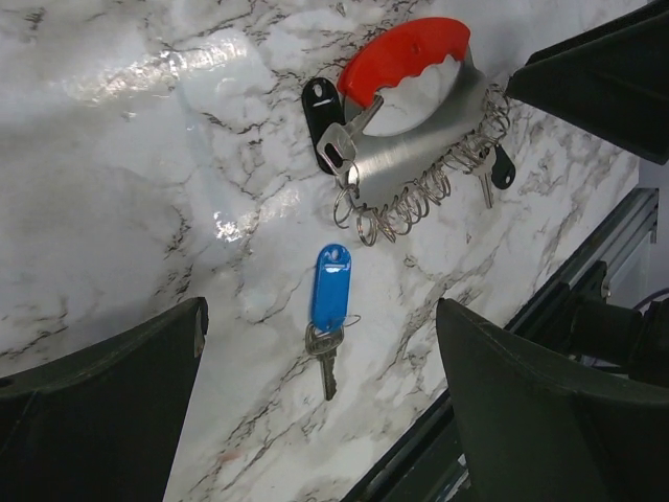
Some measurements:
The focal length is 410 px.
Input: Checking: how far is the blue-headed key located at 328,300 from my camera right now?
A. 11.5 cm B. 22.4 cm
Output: B.
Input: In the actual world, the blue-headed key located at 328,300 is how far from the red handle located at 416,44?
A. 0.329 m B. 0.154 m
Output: B.
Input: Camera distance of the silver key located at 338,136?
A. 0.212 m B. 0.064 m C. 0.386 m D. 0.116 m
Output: A.
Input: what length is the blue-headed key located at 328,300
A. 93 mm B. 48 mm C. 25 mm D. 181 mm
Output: B.
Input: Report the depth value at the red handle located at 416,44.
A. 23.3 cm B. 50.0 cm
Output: A.
